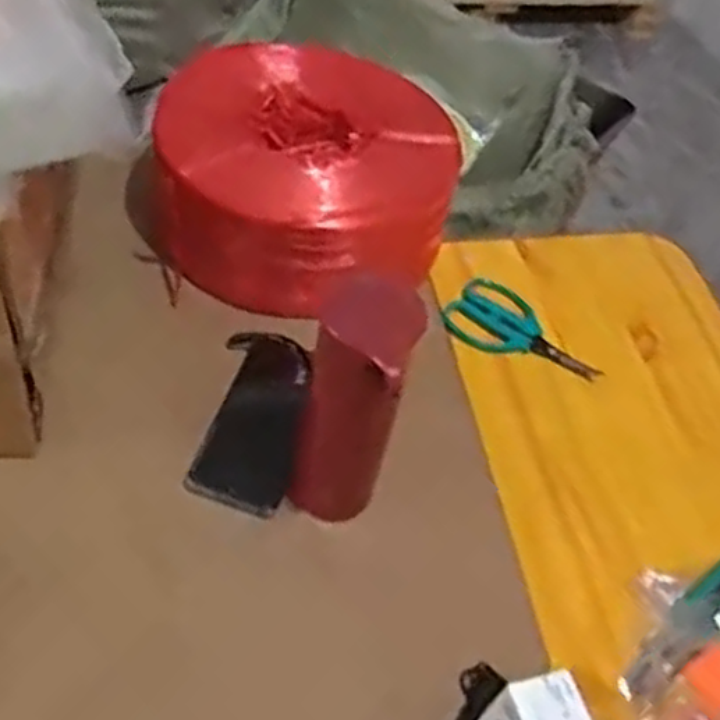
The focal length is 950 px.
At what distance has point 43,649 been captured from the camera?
2.389 ft

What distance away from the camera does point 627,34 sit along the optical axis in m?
2.152

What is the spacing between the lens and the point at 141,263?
873 millimetres

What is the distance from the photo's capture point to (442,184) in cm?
83.1

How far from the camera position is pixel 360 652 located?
2.464ft

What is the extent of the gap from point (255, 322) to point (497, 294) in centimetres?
23.5

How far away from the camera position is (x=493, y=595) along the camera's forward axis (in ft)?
2.443

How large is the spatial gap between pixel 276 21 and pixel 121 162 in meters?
0.403

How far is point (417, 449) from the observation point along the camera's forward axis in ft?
2.575

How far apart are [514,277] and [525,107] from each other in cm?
34.8

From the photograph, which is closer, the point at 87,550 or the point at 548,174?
the point at 87,550

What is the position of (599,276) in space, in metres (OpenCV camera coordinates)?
(0.231, -0.083, 0.945)

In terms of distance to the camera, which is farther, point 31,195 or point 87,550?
point 87,550

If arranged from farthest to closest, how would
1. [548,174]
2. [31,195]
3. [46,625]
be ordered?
1. [548,174]
2. [46,625]
3. [31,195]

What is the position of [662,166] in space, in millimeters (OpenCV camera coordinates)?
(587, -380, 1890)

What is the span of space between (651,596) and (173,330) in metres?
0.432

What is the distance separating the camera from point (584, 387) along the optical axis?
2.884 feet

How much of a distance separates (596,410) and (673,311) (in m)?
0.140

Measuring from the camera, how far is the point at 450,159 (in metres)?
0.847

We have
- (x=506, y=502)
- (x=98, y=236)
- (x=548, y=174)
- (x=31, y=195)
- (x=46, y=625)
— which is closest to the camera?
(x=31, y=195)

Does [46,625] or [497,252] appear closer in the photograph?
[46,625]

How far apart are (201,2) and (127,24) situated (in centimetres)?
15.3

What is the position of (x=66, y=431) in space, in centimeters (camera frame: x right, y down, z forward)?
(-23.7, 5.8, 75.5)
